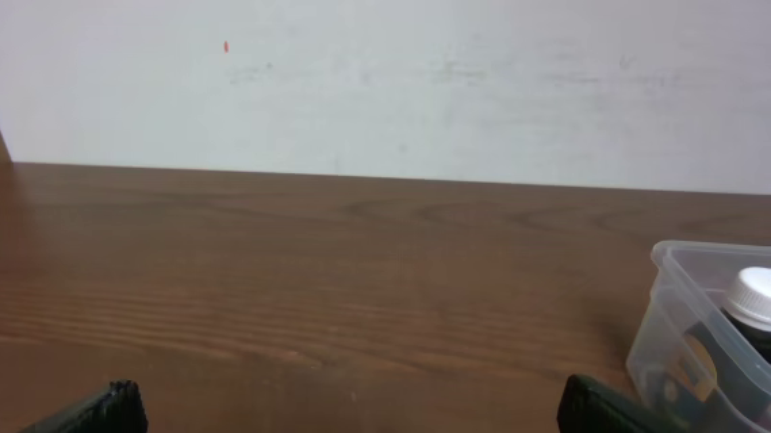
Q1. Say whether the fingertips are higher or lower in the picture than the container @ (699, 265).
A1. Lower.

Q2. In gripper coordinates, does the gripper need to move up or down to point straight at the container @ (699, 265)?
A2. Down.

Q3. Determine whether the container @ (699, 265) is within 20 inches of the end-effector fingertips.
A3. Yes.

